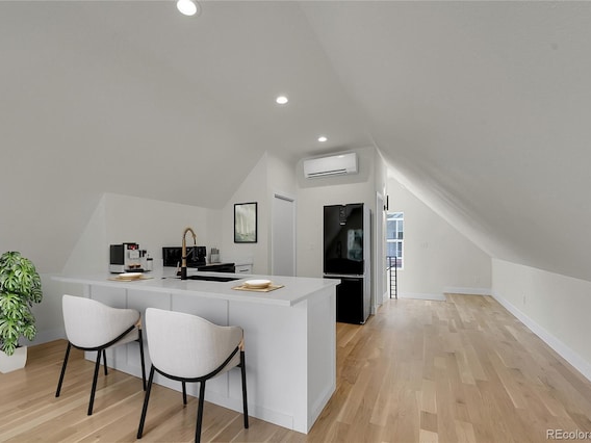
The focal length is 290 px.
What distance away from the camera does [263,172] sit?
490 centimetres

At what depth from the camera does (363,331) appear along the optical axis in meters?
4.00

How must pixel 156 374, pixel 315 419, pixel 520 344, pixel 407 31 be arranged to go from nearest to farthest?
1. pixel 407 31
2. pixel 315 419
3. pixel 156 374
4. pixel 520 344

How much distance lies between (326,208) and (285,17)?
9.85 feet

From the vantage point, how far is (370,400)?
2239 millimetres

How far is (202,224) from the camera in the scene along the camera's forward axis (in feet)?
16.2

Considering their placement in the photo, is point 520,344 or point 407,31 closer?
point 407,31

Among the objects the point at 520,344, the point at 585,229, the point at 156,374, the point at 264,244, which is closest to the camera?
the point at 585,229

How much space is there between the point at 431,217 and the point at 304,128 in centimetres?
428

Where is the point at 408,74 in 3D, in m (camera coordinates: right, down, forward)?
(0.61, -0.81, 1.62)

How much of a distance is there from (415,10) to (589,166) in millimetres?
893

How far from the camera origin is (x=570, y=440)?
186 cm

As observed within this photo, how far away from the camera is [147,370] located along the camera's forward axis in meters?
2.55

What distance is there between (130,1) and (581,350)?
15.3 ft

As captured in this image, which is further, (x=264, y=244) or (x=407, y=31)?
(x=264, y=244)

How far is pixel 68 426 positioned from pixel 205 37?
296cm

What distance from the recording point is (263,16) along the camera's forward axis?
2061 mm

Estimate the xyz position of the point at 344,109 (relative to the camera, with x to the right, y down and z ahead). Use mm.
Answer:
(590, -1360, 3550)

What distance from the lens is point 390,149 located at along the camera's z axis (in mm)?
3757

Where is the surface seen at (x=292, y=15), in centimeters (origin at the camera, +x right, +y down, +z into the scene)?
(-2, -148, 207)

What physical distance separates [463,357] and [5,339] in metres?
4.57

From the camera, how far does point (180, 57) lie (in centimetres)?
243

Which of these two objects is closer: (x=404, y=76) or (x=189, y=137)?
(x=404, y=76)
